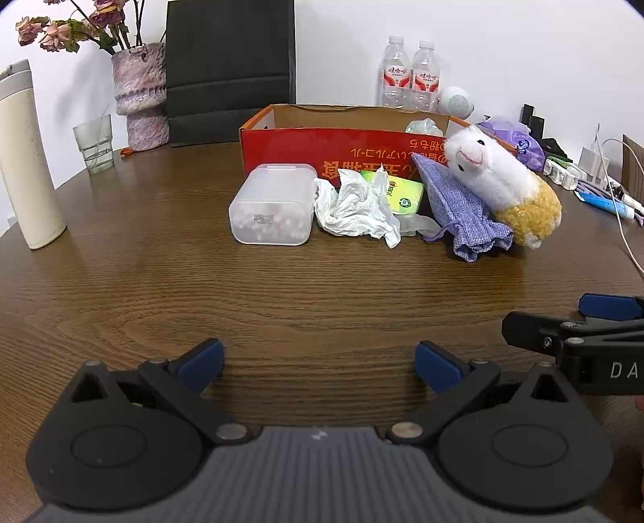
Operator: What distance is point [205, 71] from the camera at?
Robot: 17.5 inches
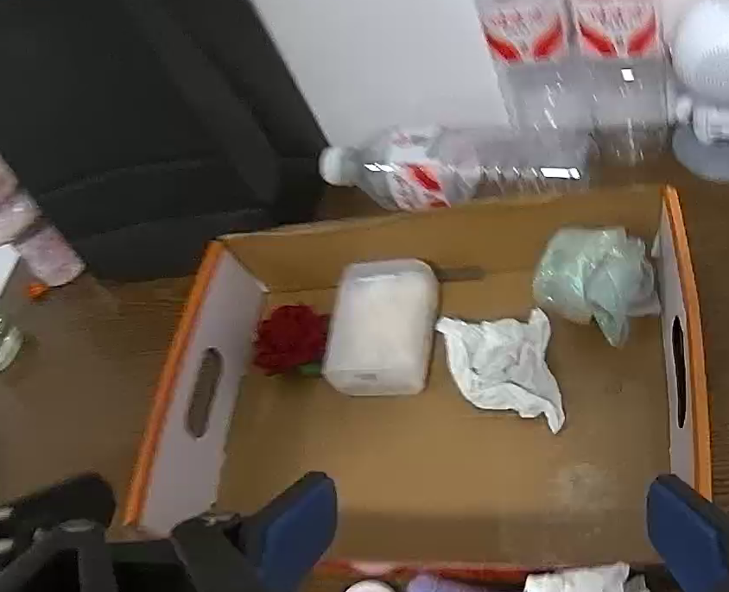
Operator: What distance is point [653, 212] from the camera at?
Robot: 14.7 inches
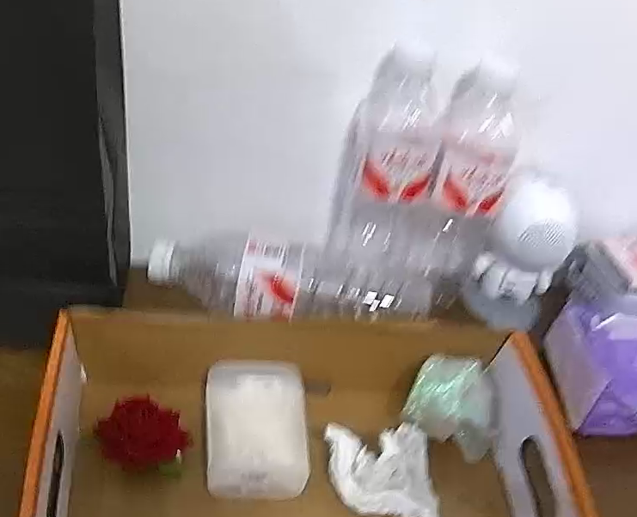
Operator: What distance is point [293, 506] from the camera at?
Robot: 15.4 inches
